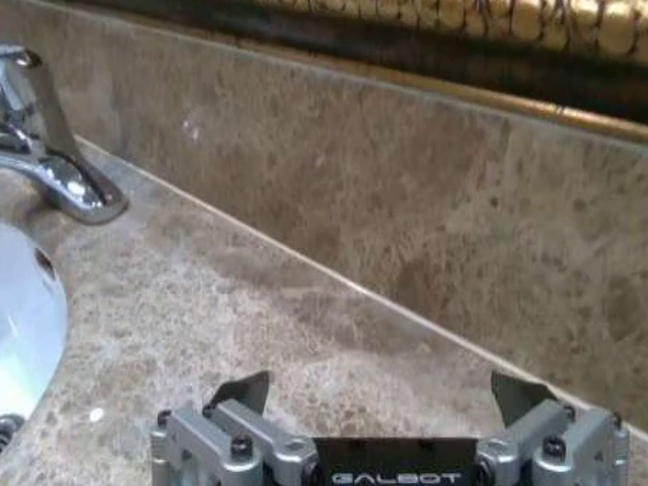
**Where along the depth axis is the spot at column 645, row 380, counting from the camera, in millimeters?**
242 mm, roughly.

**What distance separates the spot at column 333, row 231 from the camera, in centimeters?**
Around 36.9 cm.

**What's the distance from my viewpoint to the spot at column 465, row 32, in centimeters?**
It's roughly 23.9 cm from the lens.

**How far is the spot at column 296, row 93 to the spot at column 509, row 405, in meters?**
About 0.243 m.

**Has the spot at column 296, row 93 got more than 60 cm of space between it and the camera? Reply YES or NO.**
NO

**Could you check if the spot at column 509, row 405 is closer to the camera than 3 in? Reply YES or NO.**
NO

